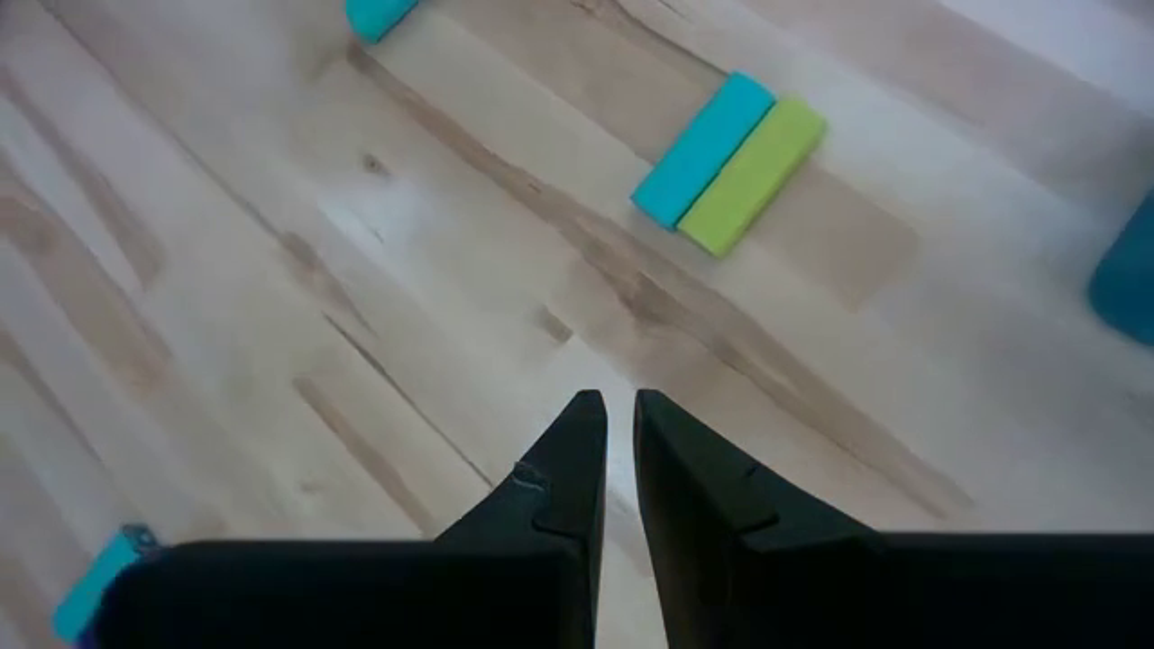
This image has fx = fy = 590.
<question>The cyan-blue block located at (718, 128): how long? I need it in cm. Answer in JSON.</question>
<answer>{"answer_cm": 7.6}</answer>
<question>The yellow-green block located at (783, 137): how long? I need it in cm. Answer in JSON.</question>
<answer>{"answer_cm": 7.6}</answer>
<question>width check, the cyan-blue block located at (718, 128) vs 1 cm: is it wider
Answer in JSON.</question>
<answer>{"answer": true}</answer>
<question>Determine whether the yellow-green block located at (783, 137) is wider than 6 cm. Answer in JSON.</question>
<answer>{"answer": false}</answer>
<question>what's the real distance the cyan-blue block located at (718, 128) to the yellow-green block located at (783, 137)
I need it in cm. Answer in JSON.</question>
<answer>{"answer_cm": 2.9}</answer>
